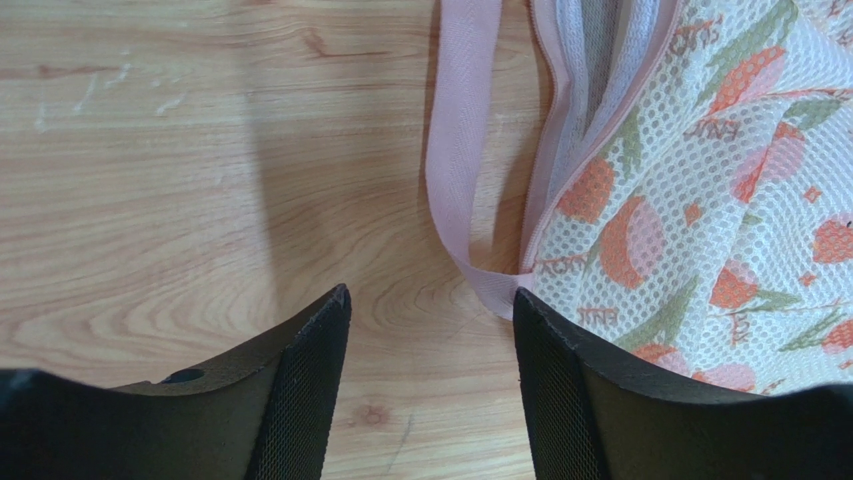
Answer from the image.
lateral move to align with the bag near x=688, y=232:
8 cm to the right
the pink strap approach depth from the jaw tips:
3 cm
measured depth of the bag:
14 cm
